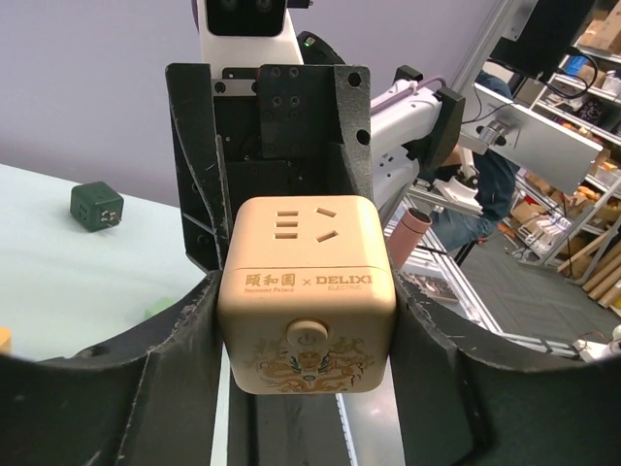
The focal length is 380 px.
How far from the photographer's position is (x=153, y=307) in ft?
1.67

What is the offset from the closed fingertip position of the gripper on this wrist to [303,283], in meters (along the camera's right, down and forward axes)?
(0.000, -0.001, -0.035)

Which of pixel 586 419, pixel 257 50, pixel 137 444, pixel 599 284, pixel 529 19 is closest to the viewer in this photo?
pixel 586 419

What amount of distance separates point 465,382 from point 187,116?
17.0 cm

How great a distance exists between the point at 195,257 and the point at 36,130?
2.138 feet

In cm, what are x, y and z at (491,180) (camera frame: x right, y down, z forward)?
(70.1, -18.6, 146.7)

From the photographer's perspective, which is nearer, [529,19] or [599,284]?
[529,19]

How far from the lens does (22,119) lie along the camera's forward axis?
2.174 feet

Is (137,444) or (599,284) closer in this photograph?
(137,444)

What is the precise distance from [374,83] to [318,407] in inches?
24.94

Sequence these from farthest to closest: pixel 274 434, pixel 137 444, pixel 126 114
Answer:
pixel 126 114 > pixel 274 434 > pixel 137 444

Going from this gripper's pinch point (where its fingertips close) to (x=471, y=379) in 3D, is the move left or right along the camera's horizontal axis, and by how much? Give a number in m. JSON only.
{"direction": "right", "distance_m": 0.030}

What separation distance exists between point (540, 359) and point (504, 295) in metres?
2.99

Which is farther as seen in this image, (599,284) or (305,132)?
(599,284)

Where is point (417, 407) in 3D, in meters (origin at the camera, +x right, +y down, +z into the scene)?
(0.029, 0.049, 0.102)

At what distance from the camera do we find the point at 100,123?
68.9cm

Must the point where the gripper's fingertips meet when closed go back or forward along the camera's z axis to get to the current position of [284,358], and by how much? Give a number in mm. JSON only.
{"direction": "back", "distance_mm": 26}

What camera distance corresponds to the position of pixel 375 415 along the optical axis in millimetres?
531

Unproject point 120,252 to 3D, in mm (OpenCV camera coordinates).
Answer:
(-300, 39, 599)

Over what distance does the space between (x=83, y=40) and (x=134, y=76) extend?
3.34 inches

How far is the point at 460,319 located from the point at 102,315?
1.690ft

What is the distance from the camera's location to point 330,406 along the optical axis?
0.51 meters

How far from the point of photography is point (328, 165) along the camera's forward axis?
0.752 feet

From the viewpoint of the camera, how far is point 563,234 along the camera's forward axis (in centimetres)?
329.7

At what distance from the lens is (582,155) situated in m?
0.79

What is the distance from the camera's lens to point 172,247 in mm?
658

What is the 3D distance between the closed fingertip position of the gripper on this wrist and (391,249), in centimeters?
75.2
